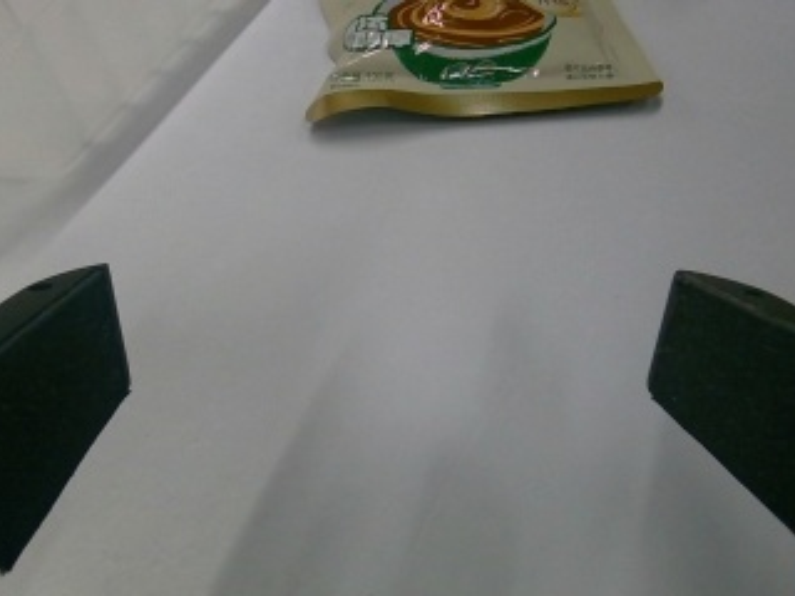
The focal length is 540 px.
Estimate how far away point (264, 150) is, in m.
0.205
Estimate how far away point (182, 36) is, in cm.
25.1
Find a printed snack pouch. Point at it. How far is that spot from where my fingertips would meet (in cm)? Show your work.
Where the fingertips would meet: pixel (398, 307), depth ≈ 11.2 cm
Printed snack pouch: pixel (433, 55), depth ≈ 19.9 cm
Ahead = object depth − fingertip depth = 19.9 − 11.2 = 8.7 cm
Right of the fingertips ≈ 2.1 cm
Down from the fingertips ≈ -9.2 cm
Distance = √(ahead² + right² + down²) = √(8.7² + 2.1² + (-9.2)²) = 12.8 cm
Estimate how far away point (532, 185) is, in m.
0.178
